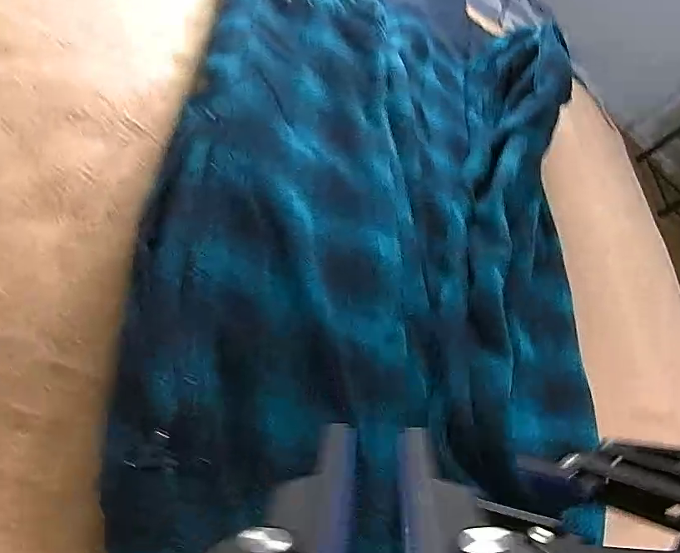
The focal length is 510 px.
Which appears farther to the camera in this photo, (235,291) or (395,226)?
(395,226)

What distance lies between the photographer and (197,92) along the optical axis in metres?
0.262

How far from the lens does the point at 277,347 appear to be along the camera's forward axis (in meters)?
0.212

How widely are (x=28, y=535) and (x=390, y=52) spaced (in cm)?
38.7

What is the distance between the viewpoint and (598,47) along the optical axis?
1858 mm

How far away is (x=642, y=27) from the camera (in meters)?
1.736

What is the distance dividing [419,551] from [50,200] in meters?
0.218

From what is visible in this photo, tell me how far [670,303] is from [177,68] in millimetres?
649

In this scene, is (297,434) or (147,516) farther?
(297,434)

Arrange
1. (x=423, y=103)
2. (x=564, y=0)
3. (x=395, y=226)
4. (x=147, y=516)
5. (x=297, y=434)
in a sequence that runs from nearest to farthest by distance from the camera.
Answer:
(x=147, y=516), (x=297, y=434), (x=395, y=226), (x=423, y=103), (x=564, y=0)

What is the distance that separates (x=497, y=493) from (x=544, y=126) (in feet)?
1.011

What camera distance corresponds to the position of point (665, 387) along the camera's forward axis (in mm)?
473

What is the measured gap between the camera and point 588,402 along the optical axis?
32.4 centimetres

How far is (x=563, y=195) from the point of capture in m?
0.523

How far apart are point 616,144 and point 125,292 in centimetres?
84.4

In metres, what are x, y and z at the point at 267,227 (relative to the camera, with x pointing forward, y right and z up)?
(0.233, -0.033, 0.022)

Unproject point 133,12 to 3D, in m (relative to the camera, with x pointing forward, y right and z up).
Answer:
(0.300, -0.142, 0.182)

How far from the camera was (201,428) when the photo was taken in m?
0.176

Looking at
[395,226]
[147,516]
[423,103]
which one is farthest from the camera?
[423,103]

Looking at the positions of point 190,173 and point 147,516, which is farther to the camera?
point 190,173

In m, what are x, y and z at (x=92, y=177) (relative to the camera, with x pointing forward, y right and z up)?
(0.230, -0.121, 0.050)

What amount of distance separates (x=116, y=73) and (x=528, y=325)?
312 mm

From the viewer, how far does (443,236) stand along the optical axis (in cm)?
33.1
